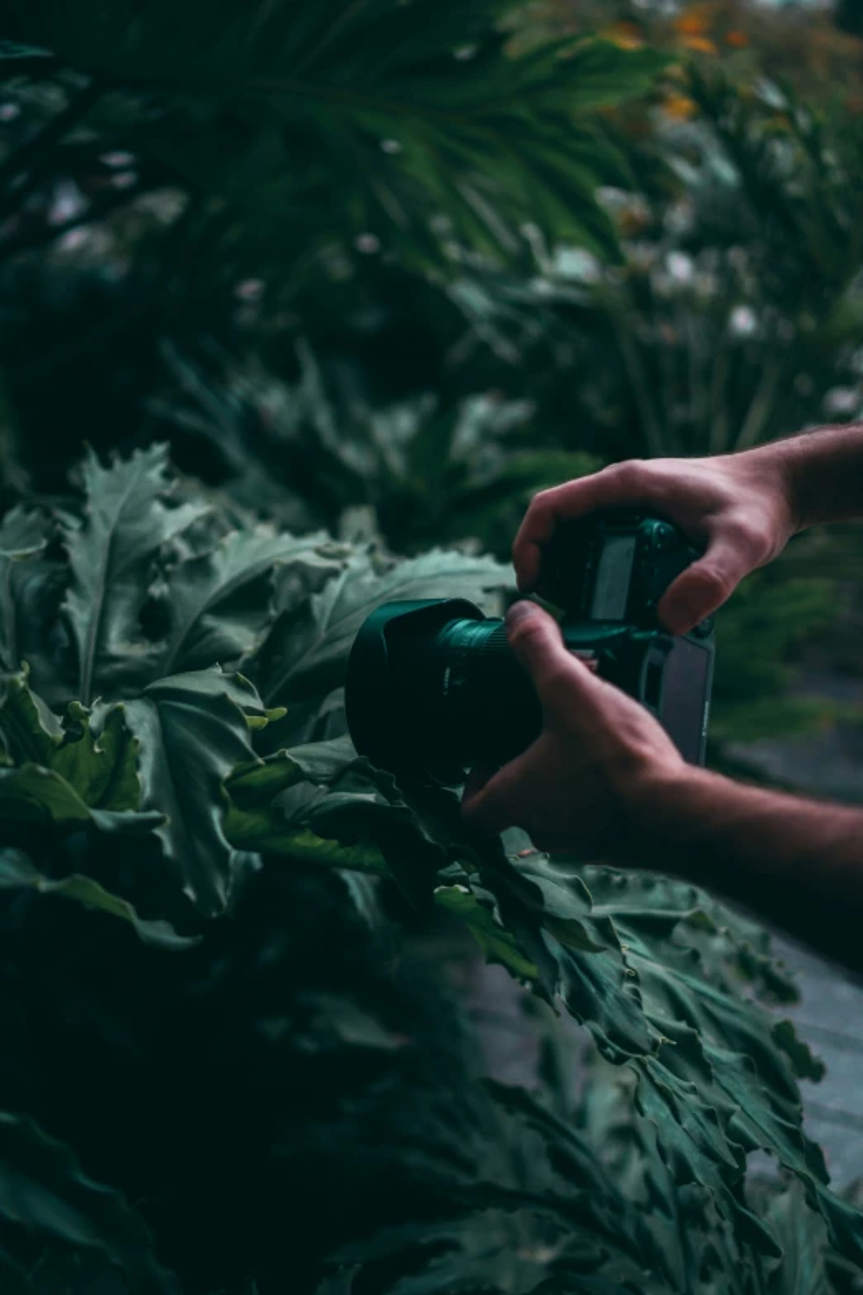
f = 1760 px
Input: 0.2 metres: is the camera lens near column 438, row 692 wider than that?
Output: No
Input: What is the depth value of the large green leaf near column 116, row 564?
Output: I'd estimate 100.8 centimetres.
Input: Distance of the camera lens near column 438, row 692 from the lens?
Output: About 87.6 centimetres from the camera.
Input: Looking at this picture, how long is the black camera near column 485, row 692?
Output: It's about 18.5 centimetres long.
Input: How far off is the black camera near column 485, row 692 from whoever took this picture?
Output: It's about 85.6 centimetres away.
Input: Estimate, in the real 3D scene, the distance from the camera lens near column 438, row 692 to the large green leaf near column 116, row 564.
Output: That's roughly 23.7 centimetres.
